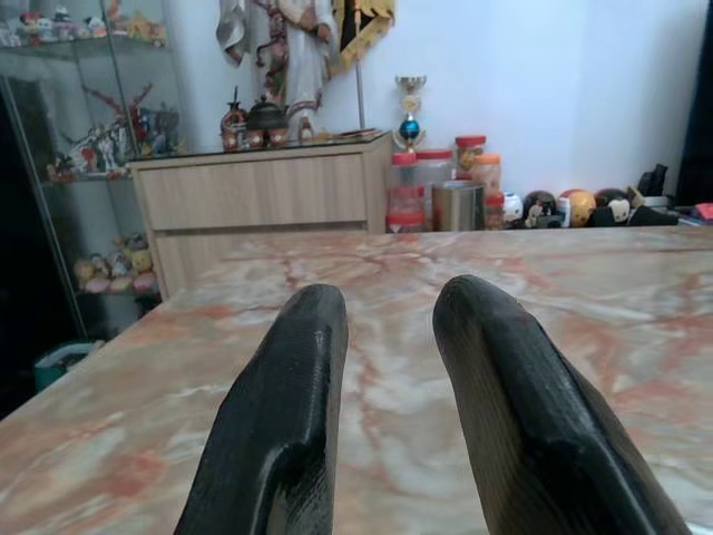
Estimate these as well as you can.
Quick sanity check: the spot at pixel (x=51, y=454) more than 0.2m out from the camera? Yes
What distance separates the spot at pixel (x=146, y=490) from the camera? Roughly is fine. 0.30m
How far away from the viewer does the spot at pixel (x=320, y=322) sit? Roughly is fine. 0.08m
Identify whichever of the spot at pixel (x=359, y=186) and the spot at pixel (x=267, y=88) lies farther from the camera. The spot at pixel (x=267, y=88)
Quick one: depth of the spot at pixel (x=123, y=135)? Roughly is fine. 1.44m
